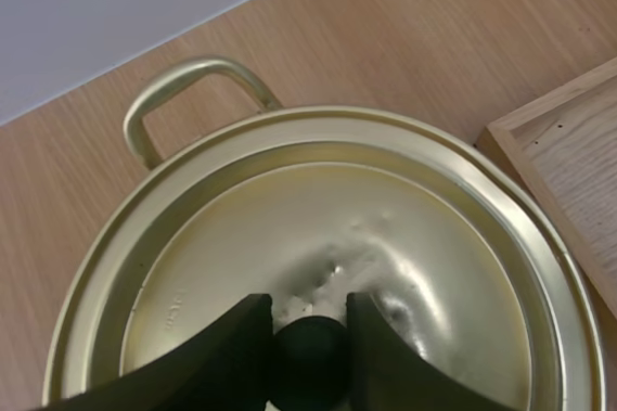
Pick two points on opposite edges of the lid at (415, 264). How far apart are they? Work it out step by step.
True size ≈ 15.8 cm
Opposite edges: (105, 226), (583, 286)
Size in pixels = √((583 − 105)² + (286 − 226)²) = 482 px
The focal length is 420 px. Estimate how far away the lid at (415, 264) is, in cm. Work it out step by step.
Distance = focal length × true size / size in pixels = 420 × 15.8 / 482 = 13.8 cm
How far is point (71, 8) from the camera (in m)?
0.254
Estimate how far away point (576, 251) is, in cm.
18.3
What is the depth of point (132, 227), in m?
0.144
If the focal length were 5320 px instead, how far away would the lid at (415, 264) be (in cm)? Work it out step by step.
Distance = focal length × true size / size in pixels = 5320 × 15.8 / 482 = 174.4 cm
